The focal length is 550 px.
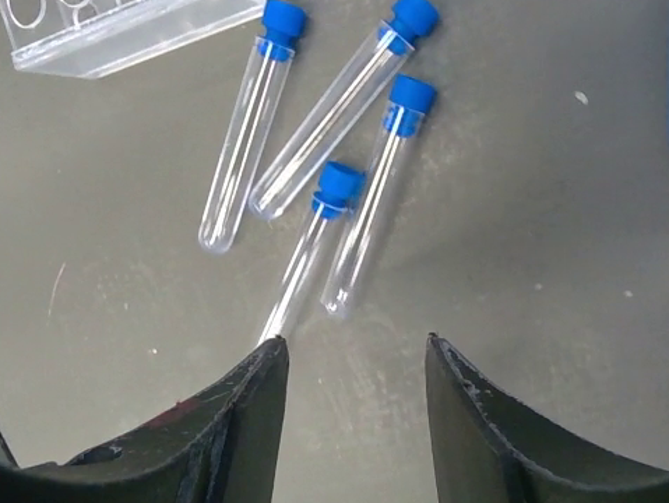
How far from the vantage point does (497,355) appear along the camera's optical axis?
186 mm

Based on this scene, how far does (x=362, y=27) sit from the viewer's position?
6.95 inches

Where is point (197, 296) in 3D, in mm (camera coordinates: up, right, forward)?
(-18, -53, 216)

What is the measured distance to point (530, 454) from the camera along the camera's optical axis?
2.76 inches

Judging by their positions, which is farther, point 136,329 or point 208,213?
point 136,329

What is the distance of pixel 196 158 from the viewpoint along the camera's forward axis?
204 millimetres

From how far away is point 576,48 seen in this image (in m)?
0.159

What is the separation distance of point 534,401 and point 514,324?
0.095 feet

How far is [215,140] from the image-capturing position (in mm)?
200

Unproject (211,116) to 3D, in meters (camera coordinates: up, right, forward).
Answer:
(0.048, -0.043, 0.199)

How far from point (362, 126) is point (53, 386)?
0.181 metres

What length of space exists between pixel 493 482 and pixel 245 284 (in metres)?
0.152

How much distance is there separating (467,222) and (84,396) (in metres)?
0.183

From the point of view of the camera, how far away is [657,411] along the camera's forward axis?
0.173 m

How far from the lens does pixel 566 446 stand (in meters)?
0.074

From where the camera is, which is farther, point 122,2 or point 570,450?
point 122,2

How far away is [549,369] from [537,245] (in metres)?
0.044

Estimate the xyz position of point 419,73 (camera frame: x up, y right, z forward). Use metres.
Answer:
(0.056, 0.027, 0.174)

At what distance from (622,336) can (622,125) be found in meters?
0.067

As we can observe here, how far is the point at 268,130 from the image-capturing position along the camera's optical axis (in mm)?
192

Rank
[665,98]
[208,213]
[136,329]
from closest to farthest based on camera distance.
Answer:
[665,98] → [208,213] → [136,329]

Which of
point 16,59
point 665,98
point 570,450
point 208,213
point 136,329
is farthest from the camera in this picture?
point 136,329

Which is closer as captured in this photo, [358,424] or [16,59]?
[16,59]
